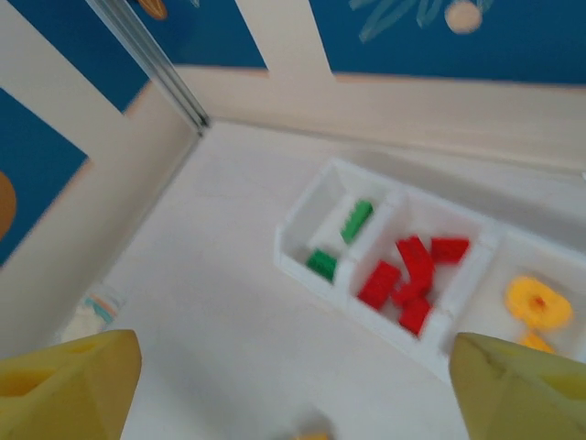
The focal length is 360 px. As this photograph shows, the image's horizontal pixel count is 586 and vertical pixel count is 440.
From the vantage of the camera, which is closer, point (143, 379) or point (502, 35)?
point (502, 35)

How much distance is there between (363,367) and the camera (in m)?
0.45

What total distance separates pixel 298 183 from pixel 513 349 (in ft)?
1.86

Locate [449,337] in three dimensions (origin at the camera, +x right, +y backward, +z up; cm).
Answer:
(17.9, -40.5, -13.3)

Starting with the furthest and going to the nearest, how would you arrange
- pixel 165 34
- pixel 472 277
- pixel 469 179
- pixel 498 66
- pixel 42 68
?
pixel 165 34 > pixel 42 68 > pixel 469 179 > pixel 498 66 > pixel 472 277

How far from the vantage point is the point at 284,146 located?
2.289 ft

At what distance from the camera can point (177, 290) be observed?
0.62 metres

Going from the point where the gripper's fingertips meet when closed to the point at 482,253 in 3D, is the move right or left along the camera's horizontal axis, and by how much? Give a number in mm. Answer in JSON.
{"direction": "right", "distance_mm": 210}

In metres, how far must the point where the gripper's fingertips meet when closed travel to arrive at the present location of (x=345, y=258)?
0.36

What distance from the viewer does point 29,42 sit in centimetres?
56.5

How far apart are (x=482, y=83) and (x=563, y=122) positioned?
111 millimetres

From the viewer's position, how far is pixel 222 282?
1.945 feet

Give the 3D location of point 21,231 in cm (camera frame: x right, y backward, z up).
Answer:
(-47.2, -62.3, -2.0)

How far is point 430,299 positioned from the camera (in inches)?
18.18

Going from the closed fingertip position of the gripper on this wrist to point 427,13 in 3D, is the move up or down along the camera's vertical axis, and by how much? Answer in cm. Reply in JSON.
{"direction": "up", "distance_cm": 27.2}

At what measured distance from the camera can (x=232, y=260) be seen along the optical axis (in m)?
0.61

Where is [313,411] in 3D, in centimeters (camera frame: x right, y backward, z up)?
(2.8, -44.8, -23.9)

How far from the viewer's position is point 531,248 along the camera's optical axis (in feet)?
1.27

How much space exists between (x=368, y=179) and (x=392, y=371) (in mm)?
252

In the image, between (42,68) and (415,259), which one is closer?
(415,259)

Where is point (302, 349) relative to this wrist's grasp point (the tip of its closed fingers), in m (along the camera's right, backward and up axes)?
(0.014, -0.397, -0.143)

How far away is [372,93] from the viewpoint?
55.4 cm

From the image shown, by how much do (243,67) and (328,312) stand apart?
44.9cm

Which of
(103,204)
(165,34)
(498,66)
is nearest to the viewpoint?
(498,66)

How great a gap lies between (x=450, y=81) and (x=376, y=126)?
0.15 m

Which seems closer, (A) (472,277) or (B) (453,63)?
(A) (472,277)

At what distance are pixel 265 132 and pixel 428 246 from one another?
40.3 centimetres
